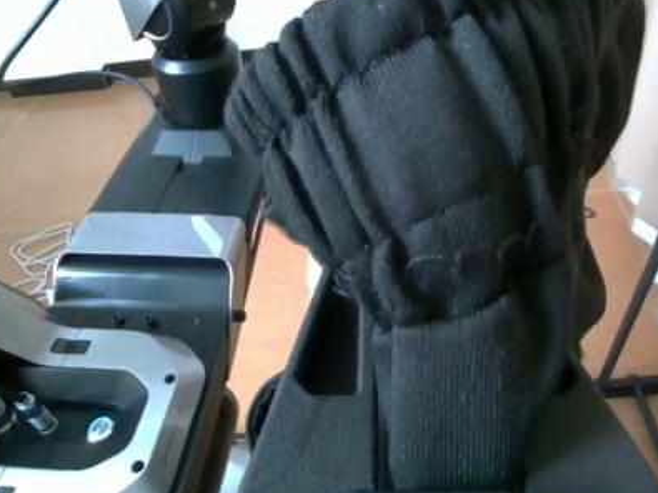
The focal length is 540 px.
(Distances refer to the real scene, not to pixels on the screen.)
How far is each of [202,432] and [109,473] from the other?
65mm

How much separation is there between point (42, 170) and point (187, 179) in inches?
82.58

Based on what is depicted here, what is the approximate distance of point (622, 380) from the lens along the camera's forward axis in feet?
4.091

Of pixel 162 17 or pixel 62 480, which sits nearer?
pixel 62 480

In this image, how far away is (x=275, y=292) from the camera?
1.578m

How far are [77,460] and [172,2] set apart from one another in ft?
1.180

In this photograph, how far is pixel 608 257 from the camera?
5.256 feet

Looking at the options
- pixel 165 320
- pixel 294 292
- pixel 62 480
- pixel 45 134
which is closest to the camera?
pixel 62 480

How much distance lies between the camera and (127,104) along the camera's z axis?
2.641 metres

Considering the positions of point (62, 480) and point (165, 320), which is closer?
point (62, 480)

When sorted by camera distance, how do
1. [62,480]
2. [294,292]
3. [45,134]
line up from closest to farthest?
1. [62,480]
2. [294,292]
3. [45,134]

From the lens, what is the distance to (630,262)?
61.99 inches

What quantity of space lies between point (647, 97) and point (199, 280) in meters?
1.507

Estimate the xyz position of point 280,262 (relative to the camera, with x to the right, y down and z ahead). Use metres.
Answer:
(-0.140, 0.048, 1.662)

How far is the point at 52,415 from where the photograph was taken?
0.388 m

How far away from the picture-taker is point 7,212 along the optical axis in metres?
2.131

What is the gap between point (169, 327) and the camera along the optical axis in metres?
0.436

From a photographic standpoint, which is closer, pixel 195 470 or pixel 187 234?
pixel 195 470

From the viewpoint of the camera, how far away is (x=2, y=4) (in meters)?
2.569

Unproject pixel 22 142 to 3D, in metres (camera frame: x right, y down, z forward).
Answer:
(-1.367, -0.468, 2.526)

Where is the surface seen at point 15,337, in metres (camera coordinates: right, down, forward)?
(-0.226, 0.066, 0.408)

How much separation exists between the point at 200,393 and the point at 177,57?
1.003 ft

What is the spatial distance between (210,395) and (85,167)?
2.122 meters
